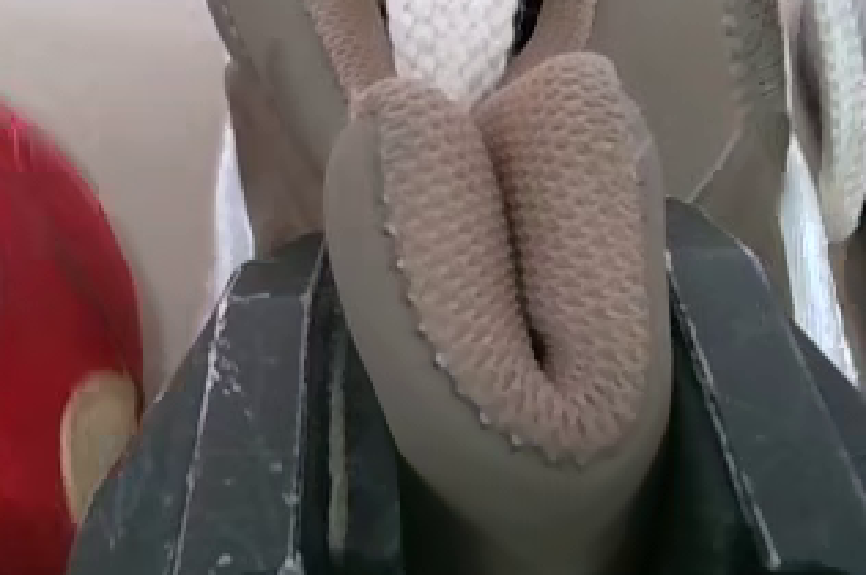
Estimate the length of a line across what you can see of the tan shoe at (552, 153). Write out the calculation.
Actual size ≈ 6.6 cm
Opposite edges: (249, 215), (864, 91)
Apparent size = √((864 − 249)² + (215 − 91)²) = 627 px
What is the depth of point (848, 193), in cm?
12.4
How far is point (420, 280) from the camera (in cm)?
6.1
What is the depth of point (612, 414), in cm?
5.9
